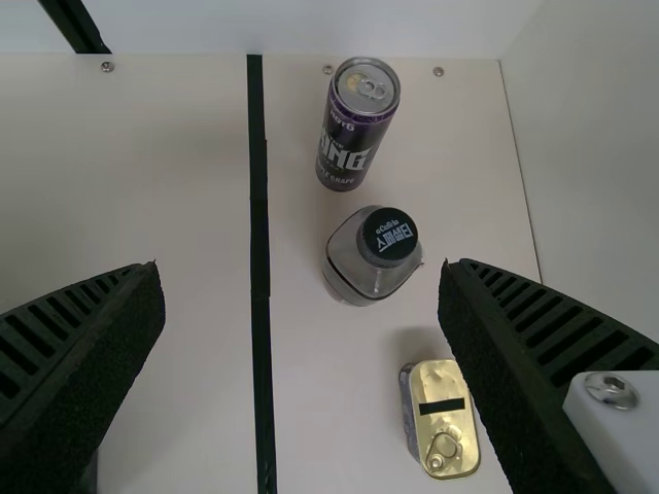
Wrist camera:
Under the convention that brightness falls off with distance from the lens in a depth image, which object shows up more brightly, the bottle seen at <374, 252> or the black strip seen at <80, 28>? Answer in JSON. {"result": "the bottle"}
If an outpainting tool extended the scene outward past the black strip seen at <80, 28>, away from the bottle seen at <374, 252>, which border would grow, left or right? Answer in JSON. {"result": "left"}
Suppose the can seen at <365, 86> and the black strip seen at <80, 28> swapped spots. In the image, which side of the can seen at <365, 86> would the black strip seen at <80, 28> then be on: left or right? Answer in JSON. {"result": "right"}
